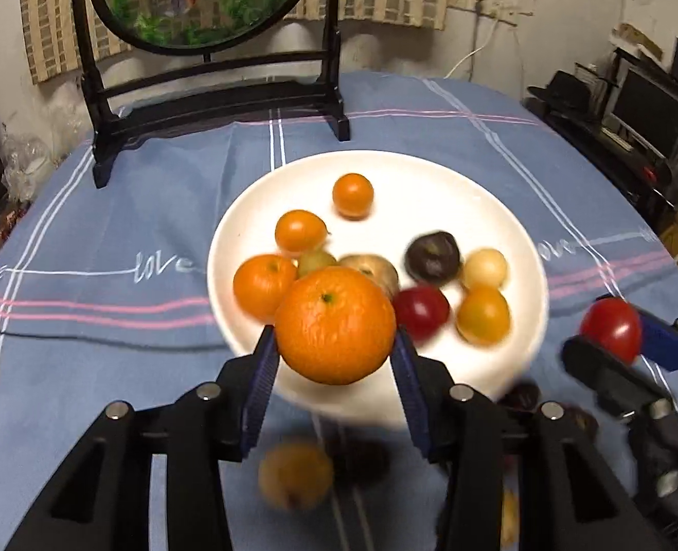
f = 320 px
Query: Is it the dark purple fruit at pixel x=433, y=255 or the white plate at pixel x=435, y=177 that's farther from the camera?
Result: The white plate
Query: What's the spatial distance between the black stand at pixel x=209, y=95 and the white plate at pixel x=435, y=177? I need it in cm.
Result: 31.7 cm
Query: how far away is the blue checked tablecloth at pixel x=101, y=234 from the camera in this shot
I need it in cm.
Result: 25.7 cm
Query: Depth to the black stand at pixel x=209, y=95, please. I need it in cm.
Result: 35.5 cm
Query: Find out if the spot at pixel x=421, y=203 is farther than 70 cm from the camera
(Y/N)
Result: N
